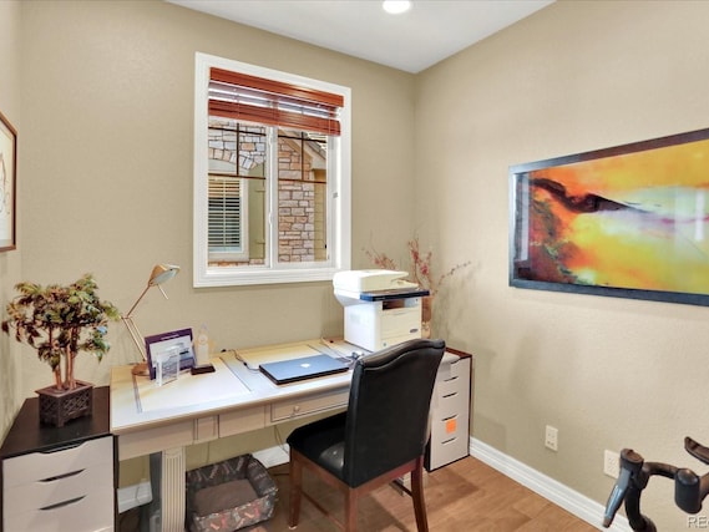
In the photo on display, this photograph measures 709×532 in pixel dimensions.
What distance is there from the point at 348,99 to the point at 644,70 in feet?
5.61

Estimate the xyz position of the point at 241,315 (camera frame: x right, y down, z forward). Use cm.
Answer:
(-67, 30, 252)

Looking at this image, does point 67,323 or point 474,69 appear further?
point 474,69

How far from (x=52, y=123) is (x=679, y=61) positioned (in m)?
2.81

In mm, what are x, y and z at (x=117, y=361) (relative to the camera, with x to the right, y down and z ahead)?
(-1223, 496, 2216)

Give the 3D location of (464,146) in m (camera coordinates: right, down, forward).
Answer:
(0.73, -0.80, 2.77)

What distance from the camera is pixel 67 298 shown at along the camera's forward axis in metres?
1.62

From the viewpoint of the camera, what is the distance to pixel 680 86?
171 centimetres

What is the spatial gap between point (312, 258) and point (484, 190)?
4.03ft

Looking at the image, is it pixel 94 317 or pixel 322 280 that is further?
pixel 322 280

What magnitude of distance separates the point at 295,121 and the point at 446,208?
116cm

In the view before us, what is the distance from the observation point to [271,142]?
107 inches

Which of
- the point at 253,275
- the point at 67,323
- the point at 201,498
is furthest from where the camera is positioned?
the point at 253,275

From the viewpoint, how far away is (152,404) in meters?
1.74

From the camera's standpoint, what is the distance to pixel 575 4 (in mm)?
2095

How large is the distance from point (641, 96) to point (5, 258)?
2.78m

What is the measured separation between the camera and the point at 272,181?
2713 mm

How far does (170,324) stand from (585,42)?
2.61 m

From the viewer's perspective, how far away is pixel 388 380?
167cm

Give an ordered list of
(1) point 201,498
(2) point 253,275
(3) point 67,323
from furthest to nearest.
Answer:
(2) point 253,275, (1) point 201,498, (3) point 67,323

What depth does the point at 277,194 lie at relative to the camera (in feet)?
8.99

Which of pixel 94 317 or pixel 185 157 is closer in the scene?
pixel 94 317

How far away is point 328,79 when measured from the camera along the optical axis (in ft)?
9.13
